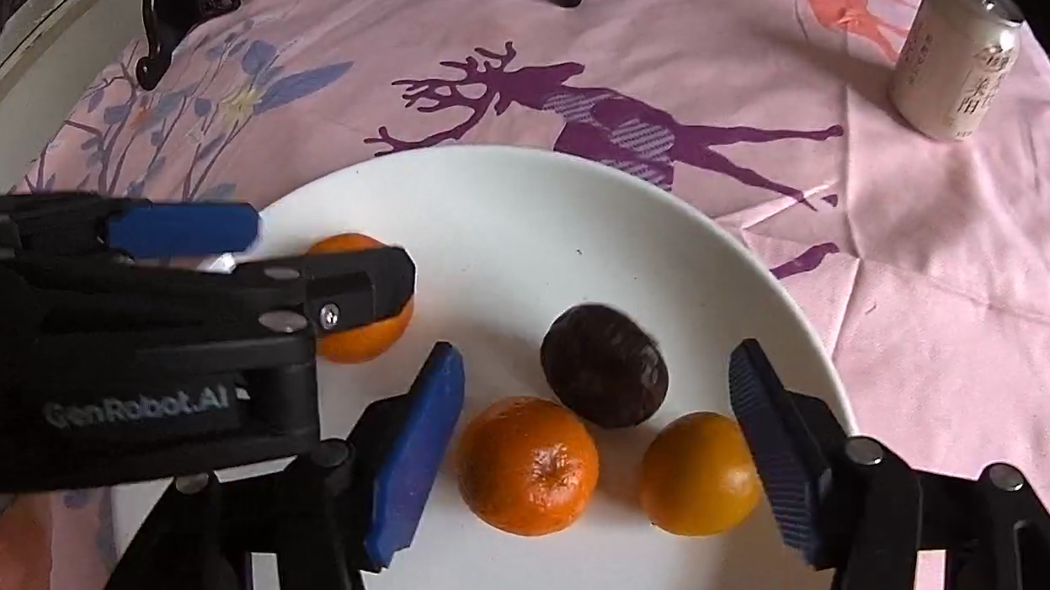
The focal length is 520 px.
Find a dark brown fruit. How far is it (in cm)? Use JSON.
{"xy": [605, 366], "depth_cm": 14.1}
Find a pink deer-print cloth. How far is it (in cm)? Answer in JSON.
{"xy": [945, 259], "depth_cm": 19.7}
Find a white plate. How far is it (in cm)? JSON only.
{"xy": [524, 209], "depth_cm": 20.0}
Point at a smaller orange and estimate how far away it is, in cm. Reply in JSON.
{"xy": [696, 475], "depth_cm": 12.4}
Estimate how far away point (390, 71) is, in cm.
28.6
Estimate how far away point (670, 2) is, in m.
0.336
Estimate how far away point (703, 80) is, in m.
0.281
